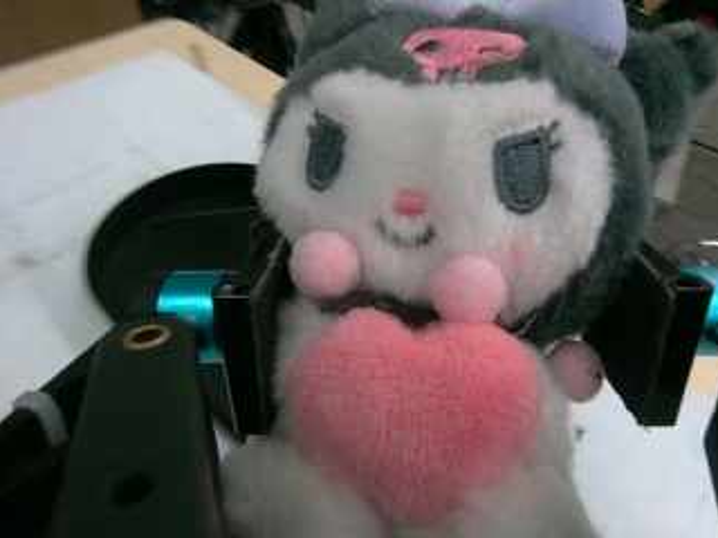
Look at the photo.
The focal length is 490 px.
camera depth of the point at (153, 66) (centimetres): 49.8
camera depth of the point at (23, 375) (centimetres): 28.8
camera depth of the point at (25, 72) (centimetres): 47.8
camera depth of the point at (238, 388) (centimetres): 8.3
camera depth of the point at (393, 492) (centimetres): 7.3
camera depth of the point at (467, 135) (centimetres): 7.5
